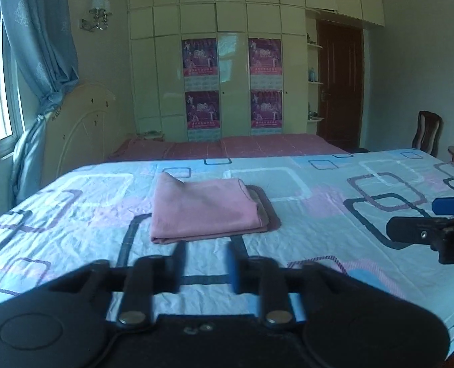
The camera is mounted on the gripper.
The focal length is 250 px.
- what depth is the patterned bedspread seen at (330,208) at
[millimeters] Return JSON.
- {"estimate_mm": 617}
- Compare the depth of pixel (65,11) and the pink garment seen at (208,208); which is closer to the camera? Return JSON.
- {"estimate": "pink garment seen at (208,208)"}
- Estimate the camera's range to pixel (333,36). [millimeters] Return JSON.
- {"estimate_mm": 2914}
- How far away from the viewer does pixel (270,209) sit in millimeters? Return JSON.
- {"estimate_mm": 623}
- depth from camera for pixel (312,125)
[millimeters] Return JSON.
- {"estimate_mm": 3207}
